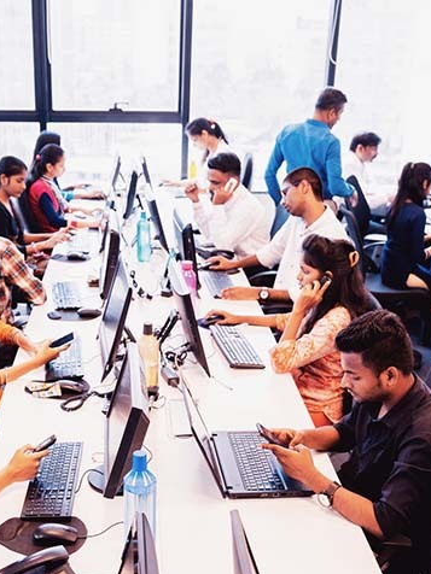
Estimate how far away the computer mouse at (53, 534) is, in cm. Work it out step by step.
Opposite edges: (32, 534), (78, 534)
True size ≈ 12.4 cm
Size in the image = 78 - 32 = 46 px
Focal length ≈ 770 px
Distance = focal length * true size / size in the image = 770 * 12.4 / 46 = 207.6 cm
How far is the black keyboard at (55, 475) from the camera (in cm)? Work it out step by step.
Opposite edges: (61, 441), (45, 520)
True size ≈ 23.8 cm
Size in the image = sqrt((61 - 45)^2 + (520 - 441)^2) = 81 px
Distance = focal length * true size / size in the image = 770 * 23.8 / 81 = 226.2 cm
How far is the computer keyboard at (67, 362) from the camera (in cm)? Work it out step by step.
Opposite edges: (76, 337), (76, 380)
True size ≈ 18.2 cm
Size in the image = 380 - 337 = 43 px
Distance = focal length * true size / size in the image = 770 * 18.2 / 43 = 325.9 cm
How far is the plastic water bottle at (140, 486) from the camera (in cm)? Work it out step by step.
Opposite edges: (142, 448), (156, 535)
True size ≈ 24.0 cm
Size in the image = sqrt((156 - 142)^2 + (535 - 448)^2) = 88 px
Distance = focal length * true size / size in the image = 770 * 24.0 / 88 = 210.0 cm
